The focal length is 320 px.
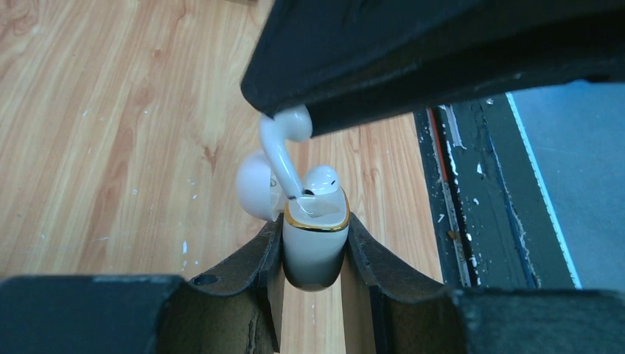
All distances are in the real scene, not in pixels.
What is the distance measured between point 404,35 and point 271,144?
0.152 feet

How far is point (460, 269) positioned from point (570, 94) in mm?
381

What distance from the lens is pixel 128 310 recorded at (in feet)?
0.106

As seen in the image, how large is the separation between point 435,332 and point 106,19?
35.1 centimetres

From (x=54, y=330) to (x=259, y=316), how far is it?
0.125 feet

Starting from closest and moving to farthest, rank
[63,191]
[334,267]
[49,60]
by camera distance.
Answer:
[334,267] → [63,191] → [49,60]

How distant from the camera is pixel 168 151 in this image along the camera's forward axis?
0.805 ft

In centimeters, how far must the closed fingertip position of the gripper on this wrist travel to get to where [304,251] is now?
4.9

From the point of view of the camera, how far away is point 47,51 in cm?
24.8

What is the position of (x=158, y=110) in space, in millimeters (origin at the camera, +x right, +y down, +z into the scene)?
(-129, -56, 257)

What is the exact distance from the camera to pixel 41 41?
0.250 metres

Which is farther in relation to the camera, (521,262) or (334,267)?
(521,262)

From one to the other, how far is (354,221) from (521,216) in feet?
0.946

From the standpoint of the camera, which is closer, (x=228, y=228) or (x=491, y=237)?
(x=228, y=228)

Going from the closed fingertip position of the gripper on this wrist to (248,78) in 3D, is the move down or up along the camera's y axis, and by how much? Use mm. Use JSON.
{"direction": "up", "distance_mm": 46}

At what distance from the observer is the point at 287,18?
0.081 m

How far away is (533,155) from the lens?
0.387 meters

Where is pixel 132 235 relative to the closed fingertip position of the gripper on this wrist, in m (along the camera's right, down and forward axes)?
(-0.124, 0.020, 0.063)

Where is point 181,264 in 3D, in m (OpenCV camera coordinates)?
(-0.093, 0.057, 0.215)

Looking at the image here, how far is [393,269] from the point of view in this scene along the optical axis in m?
0.084

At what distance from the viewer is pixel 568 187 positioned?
0.382 meters

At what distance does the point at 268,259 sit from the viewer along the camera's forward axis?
9.0cm

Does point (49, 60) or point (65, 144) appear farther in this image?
point (49, 60)

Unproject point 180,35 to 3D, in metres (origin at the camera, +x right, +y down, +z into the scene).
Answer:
(-0.129, -0.136, 0.297)

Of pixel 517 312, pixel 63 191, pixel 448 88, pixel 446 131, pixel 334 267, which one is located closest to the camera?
pixel 517 312

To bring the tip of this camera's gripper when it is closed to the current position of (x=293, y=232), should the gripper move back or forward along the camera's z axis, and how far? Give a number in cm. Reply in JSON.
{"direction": "back", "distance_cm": 5.0}

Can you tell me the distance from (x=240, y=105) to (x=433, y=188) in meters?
0.207
